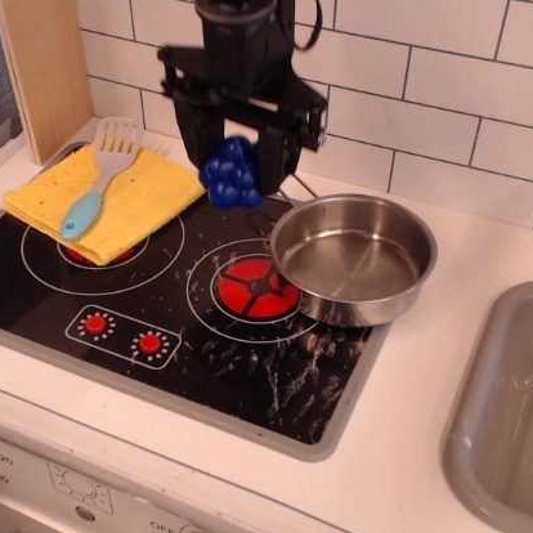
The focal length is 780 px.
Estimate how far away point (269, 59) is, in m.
0.41
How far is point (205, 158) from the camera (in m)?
0.47
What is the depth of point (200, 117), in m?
0.44
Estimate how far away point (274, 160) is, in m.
0.42
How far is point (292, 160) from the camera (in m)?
0.45
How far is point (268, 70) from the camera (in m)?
0.41
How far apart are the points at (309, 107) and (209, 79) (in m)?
0.06
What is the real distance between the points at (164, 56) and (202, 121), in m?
0.04
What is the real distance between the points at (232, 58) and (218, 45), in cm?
0.9
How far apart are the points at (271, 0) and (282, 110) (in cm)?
5.7
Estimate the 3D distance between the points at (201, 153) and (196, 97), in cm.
3.7
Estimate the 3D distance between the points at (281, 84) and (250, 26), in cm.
4.5
